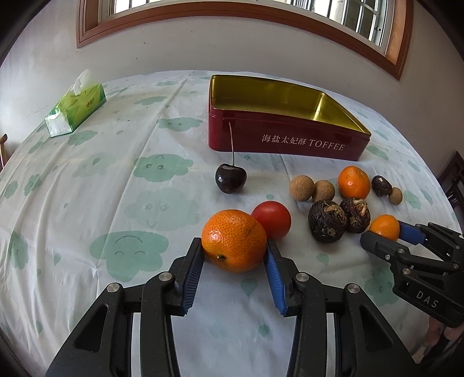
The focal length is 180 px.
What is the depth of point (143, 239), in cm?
12.6
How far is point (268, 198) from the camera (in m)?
0.164
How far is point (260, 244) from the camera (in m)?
0.101
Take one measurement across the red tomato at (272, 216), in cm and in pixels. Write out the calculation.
Actual span ≈ 3.0 cm
Edge pixels: (262, 202), (285, 235)
Apparent span = sqrt((285 - 262)^2 + (235 - 202)^2) = 40 px
